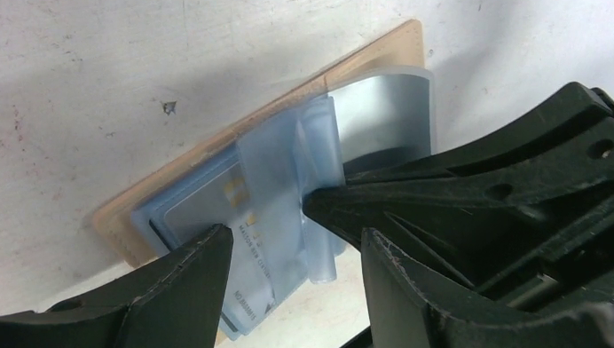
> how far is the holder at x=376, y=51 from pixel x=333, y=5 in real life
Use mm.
33 millimeters.
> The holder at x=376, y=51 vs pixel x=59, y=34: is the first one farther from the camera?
Yes.
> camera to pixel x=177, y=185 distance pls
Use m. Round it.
0.14 meters.
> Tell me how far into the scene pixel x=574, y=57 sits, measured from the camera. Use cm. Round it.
30 centimeters.
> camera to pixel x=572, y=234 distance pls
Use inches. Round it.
5 inches.
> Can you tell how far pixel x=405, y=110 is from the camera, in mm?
196 millimeters.
